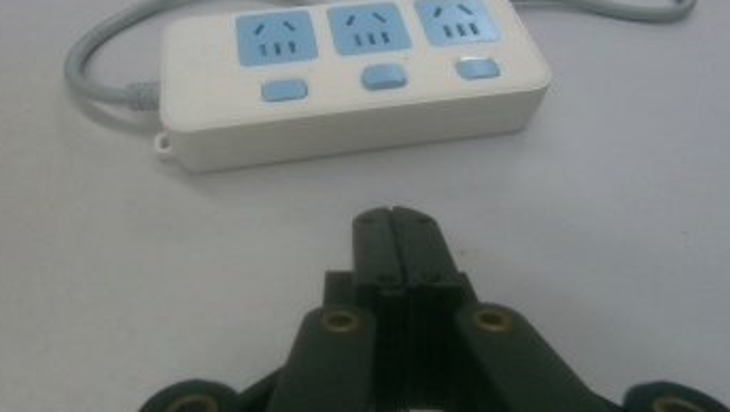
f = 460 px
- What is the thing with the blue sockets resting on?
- A plain, pale surface
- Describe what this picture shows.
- A closed black gripper points toward a white power strip with three blue sockets, three blue switches and a grey cable, lying on a pale surface.
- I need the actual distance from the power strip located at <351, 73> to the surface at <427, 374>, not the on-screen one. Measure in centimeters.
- approximately 14.5cm
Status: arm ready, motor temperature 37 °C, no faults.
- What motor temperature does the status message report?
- The motor temperature is reported as 37 °C.
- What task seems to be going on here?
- The gripper seems to be getting ready to press a switch on the power strip or otherwise handle it.
